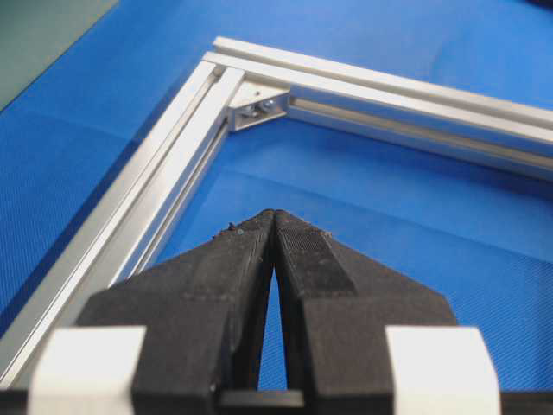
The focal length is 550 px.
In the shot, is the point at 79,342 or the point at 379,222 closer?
the point at 79,342

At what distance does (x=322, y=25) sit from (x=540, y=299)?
0.253 m

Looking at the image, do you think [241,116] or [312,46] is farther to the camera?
[312,46]

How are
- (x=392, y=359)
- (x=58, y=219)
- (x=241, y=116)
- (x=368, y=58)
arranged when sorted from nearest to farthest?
(x=392, y=359)
(x=58, y=219)
(x=241, y=116)
(x=368, y=58)

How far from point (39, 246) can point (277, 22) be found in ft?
0.810

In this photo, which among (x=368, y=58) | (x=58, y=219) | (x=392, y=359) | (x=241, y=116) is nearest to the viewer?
(x=392, y=359)

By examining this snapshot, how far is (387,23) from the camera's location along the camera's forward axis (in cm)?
42.1

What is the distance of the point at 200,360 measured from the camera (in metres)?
0.064

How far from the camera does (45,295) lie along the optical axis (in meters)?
0.212

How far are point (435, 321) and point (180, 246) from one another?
8.23 inches

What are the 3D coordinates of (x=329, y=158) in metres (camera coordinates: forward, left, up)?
(0.317, -0.037, 0.026)

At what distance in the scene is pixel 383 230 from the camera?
283 millimetres

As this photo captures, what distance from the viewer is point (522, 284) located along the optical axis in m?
0.268

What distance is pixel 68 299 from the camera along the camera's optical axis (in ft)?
0.714

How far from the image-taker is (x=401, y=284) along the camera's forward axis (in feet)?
0.265

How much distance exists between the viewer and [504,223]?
0.293 metres

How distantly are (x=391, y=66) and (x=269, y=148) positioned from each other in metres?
0.124

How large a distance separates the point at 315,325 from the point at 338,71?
0.277 meters

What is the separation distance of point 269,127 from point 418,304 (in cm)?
26.8

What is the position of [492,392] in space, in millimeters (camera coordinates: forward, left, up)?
(61, -25, -21)

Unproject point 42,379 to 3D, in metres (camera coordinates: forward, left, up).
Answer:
(0.063, 0.026, -0.020)

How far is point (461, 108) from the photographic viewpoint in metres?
0.316

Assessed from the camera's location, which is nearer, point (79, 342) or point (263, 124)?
point (79, 342)
